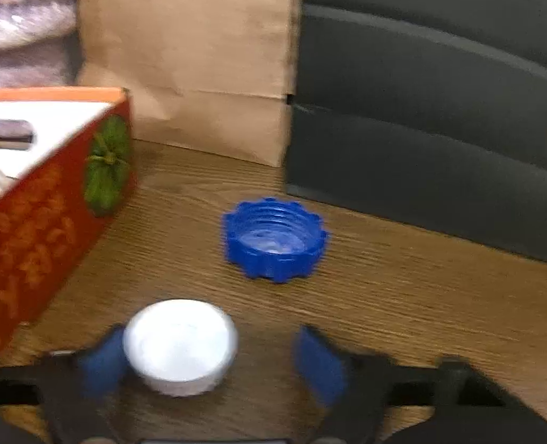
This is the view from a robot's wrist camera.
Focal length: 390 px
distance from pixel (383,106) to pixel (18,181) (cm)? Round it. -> About 20 cm apart.
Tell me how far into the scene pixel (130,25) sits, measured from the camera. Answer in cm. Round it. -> I'd estimate 28 cm.
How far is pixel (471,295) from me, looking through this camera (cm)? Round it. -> Somewhere near 20 cm.
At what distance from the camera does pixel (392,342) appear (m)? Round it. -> Estimated at 0.17 m.
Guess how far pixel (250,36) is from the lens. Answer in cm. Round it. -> It's about 26 cm away.
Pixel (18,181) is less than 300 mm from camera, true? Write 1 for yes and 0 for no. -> 1
